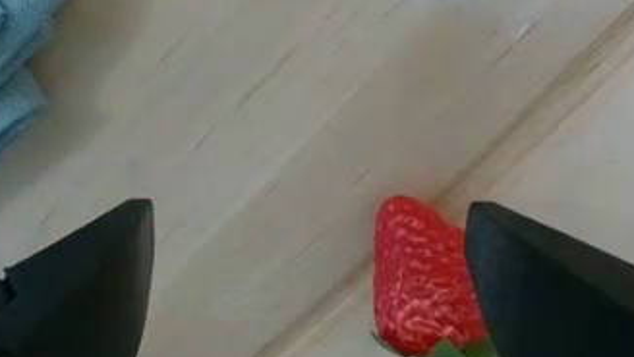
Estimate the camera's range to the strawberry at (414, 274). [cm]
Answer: 13.4 centimeters
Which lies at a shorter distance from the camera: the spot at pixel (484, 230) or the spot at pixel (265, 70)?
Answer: The spot at pixel (484, 230)
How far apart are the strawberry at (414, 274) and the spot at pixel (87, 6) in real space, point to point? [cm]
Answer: 9.0 centimeters
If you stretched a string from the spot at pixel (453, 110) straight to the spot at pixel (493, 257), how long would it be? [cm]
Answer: 5.1 centimeters
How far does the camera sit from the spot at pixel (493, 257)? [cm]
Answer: 10.1 centimeters
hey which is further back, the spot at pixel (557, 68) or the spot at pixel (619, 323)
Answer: The spot at pixel (557, 68)
